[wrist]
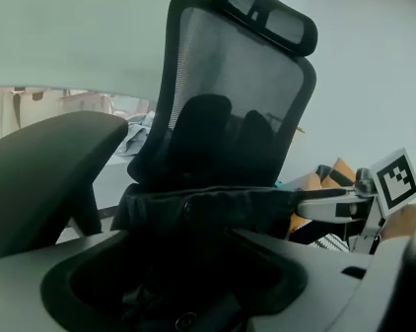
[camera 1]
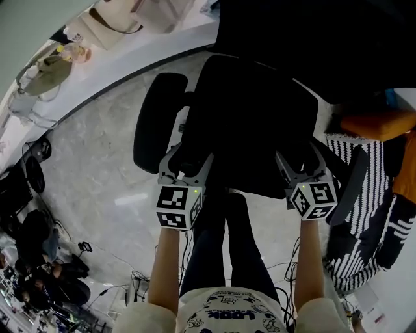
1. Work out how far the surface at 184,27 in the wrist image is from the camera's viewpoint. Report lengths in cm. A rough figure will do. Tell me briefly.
Somewhere near 30 cm.
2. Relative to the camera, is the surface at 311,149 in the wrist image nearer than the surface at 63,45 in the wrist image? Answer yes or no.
No.
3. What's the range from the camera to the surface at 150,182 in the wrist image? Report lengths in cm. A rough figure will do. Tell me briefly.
Approximately 42 cm.
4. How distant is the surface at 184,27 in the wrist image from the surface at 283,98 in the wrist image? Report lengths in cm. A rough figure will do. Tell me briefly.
Around 38 cm.
